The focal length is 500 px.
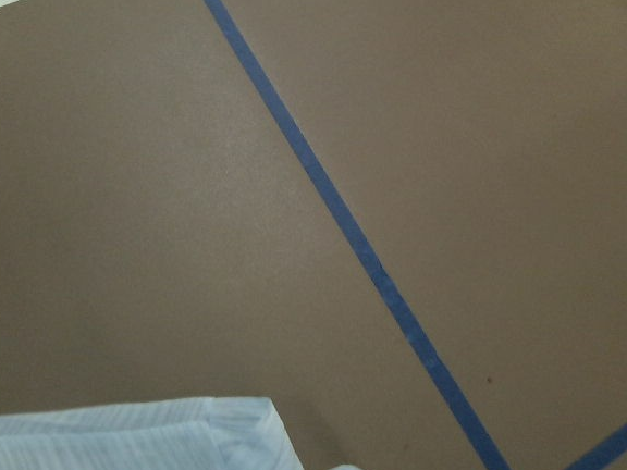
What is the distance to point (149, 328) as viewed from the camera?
0.259 m

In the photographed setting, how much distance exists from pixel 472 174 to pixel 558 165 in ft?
0.183

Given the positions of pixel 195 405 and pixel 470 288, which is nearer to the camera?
pixel 195 405

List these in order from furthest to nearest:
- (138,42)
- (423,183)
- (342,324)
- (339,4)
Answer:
(339,4) → (138,42) → (423,183) → (342,324)

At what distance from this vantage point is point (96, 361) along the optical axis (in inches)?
9.89

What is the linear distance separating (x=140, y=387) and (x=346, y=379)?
0.102 m

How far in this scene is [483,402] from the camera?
0.256m

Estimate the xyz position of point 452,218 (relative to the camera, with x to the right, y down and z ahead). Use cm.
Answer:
(8.1, -1.0, 29.3)

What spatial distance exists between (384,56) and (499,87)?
0.255ft

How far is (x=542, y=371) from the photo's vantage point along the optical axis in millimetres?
263

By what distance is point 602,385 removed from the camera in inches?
10.32

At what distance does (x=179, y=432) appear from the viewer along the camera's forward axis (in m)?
0.233

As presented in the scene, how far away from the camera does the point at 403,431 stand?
0.248 metres

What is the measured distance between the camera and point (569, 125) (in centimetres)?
32.2

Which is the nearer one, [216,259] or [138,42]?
[216,259]

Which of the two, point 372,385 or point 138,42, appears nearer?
point 372,385

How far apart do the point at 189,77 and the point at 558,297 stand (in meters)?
0.256

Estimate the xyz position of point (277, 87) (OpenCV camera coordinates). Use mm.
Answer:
(-23, -93, 320)

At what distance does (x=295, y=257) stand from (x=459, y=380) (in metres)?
0.108

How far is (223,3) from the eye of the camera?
1.126 ft

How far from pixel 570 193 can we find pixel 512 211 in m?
0.041

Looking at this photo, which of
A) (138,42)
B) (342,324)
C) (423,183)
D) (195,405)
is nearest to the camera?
(195,405)

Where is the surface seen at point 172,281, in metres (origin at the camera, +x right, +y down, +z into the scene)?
(-0.075, 0.025, 0.269)
